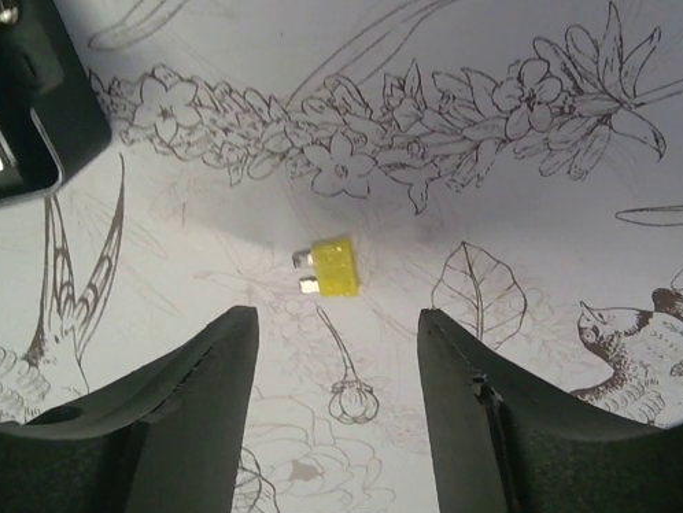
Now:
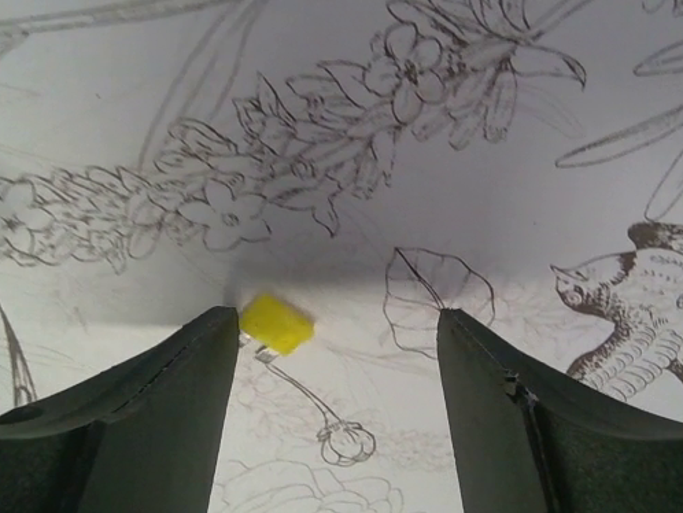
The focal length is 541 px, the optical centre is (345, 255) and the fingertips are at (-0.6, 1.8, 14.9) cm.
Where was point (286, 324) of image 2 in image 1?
[349, 275]
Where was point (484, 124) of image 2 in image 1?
[572, 162]
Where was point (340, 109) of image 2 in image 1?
[465, 110]
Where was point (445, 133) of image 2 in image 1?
[538, 159]
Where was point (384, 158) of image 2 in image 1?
[483, 163]
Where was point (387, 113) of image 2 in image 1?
[500, 126]
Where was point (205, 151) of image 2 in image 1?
[345, 107]
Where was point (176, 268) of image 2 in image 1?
[280, 196]
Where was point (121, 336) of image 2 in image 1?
[209, 240]
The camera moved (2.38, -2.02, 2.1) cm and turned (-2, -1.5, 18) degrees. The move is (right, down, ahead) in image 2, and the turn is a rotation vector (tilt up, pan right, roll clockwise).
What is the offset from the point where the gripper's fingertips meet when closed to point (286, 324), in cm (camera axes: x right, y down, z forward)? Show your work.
In image 1: (349, 275)
Lens distortion: small
With the camera's turn undone = (349, 275) rotated by (2, 1.5, -18) degrees = (366, 252)
Parallax in x = 366 − 286 = 80 px
Pixels from centre = 366 − 345 = 21 px
Depth = (focal length × move right − pixels from centre × move ahead) / parallax = (541 × 2.38 − 21 × 2.1) / 80 = (1287.58 − 44.1) / 80 = 1243.48 / 80 = 15.5 cm
Right of the camera = (x − centre x) × depth / focal length = (286 − 345) × 15.5 / 541 = -1.7 cm
Down from the camera = (y − centre y) × depth / focal length = (324 − 255) × 15.5 / 541 = 2.0 cm
From the fingertips = (right, down, depth) − fingertips = (-1.7, 2.0, 15.5) − (-0.6, 1.8, 14.9) = (-1.1, 0.2, 0.6) cm
Between the fingers? yes
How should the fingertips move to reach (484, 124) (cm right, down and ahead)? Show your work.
In image 1: (572, 162)
Lens distortion: small
With the camera's turn undone = (572, 162) rotated by (2, 1.5, -18) degrees = (547, 72)
Parallax in x = 547 − 484 = 63 px
Pixels from centre = 547 − 345 = 202 px
Depth = (focal length × move right − pixels from centre × move ahead) / parallax = (541 × 2.38 − 202 × 2.1) / 63 = (1287.58 − 424.2) / 63 = 863.38 / 63 = 13.7 cm
Right of the camera = (x − centre x) × depth / focal length = (484 − 345) × 13.7 / 541 = 3.5 cm
Down from the camera = (y − centre y) × depth / focal length = (124 − 255) × 13.7 / 541 = -3.3 cm
From the fingertips = (right, down, depth) − fingertips = (3.5, -3.3, 13.7) − (-0.6, 1.8, 14.9) = (4.1, -5.1, -1.2) cm
Between the fingers? no
